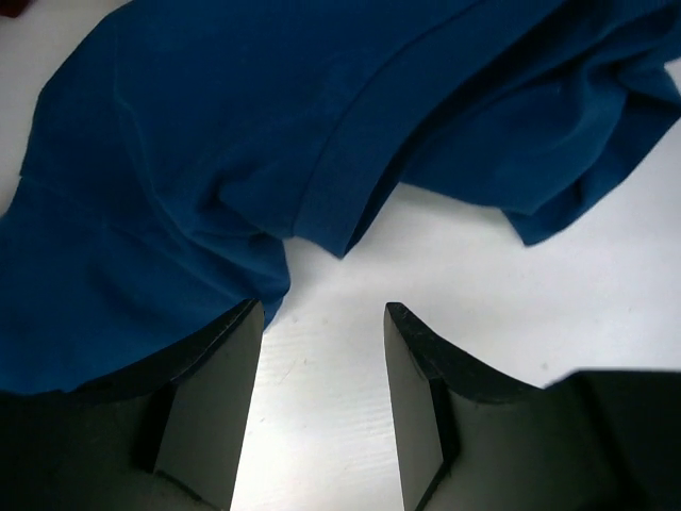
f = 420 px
> Give the depth of the point at <28, 242> relative to the camera. Use millimeters.
200
> Identify whichever of the point at <368, 106> and the point at <384, 264> lies farther from the camera.
point at <384, 264>
> need distance the point at <478, 70> to the point at <368, 106>
Use millimeters.
37
> For this image, determine the depth of the point at <341, 432>. Use millimeters.
254
